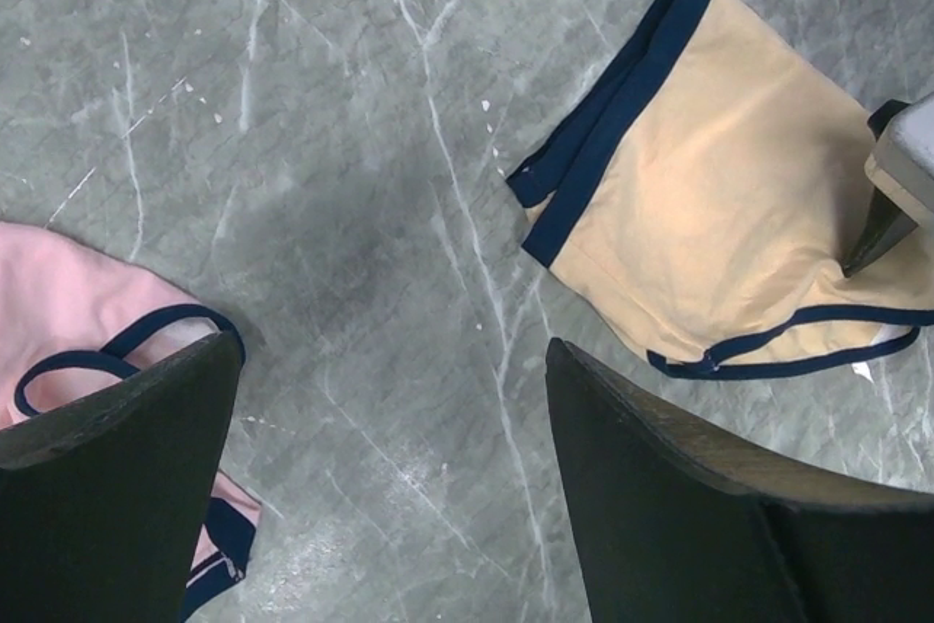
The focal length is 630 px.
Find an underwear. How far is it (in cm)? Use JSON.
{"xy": [693, 187], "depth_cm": 28.1}
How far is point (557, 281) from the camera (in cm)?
28.0
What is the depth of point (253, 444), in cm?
25.3
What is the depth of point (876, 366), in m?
0.316
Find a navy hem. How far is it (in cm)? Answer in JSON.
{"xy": [560, 171], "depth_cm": 27.1}
